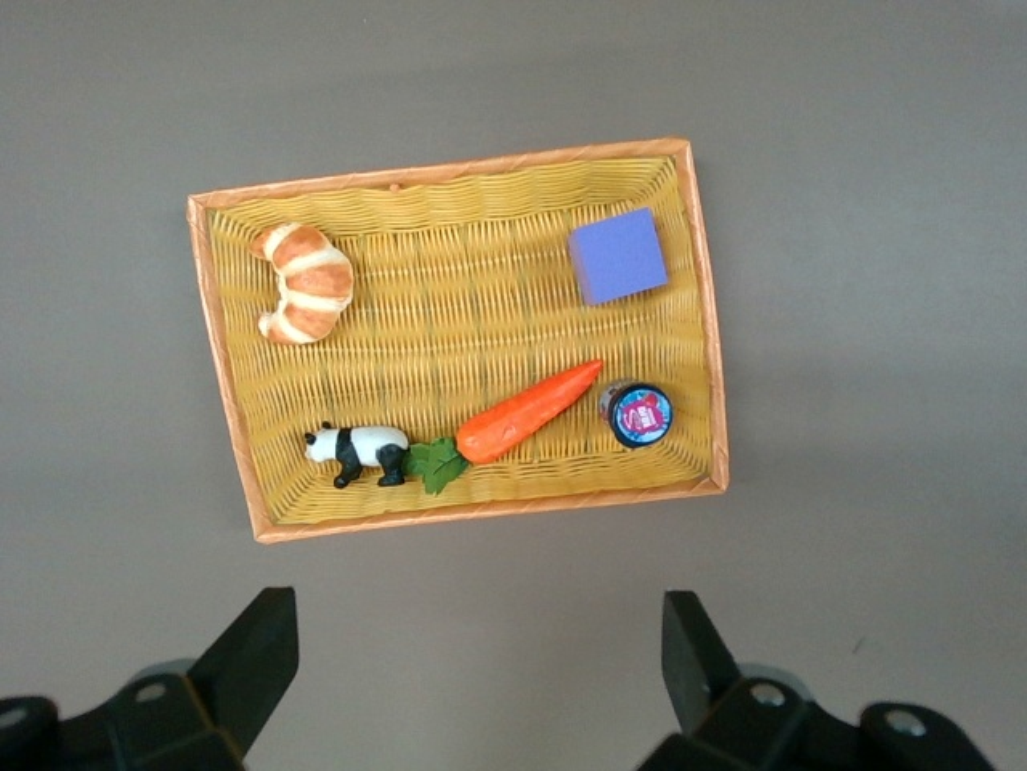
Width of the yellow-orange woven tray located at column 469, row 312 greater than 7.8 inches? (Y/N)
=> Y
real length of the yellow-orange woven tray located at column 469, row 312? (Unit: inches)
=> 15.6 inches
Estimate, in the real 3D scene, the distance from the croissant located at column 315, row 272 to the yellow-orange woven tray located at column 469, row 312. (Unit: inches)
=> 5.2 inches
